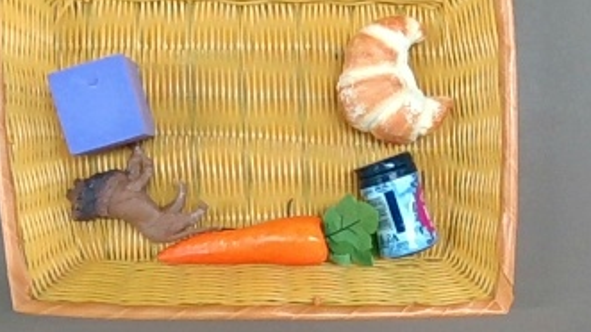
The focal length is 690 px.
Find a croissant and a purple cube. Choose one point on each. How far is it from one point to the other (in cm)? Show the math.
Croissant: pixel (384, 102), depth ≈ 53.3 cm
Purple cube: pixel (99, 97), depth ≈ 50.7 cm
Gap across the image ≈ 21.3 cm
Depth gap = 53.3 - 50.7 = 2.6 cm
Straight-line distance = sqrt(gap across the image^2 + depth gap^2) = sqrt(21.3^2 + 2.6^2) = 21.5 cm
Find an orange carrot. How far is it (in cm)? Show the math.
Pixel: (288, 240)
Edge pixels: (183, 240), (325, 240)
Apparent size = 325 - 183 = 142 px
True size ≈ 11.8 cm
Distance = focal length * true size / apparent size = 690 * 11.8 / 142 = 57.3 cm
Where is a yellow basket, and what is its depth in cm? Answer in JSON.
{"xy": [233, 22], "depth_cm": 55.7}
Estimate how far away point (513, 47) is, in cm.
51.1
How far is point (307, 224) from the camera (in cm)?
55.7
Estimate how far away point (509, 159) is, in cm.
52.5
